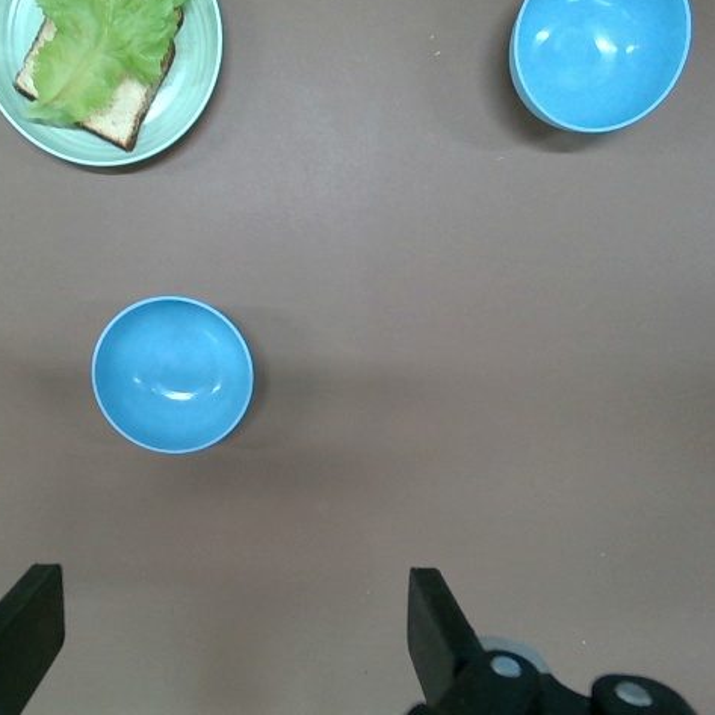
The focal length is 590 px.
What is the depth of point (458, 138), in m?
0.51
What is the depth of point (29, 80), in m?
0.47
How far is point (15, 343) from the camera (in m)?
0.54
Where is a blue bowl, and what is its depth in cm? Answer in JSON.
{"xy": [171, 360], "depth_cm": 53.3}
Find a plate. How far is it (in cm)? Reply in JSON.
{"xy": [6, 18], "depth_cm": 47.6}
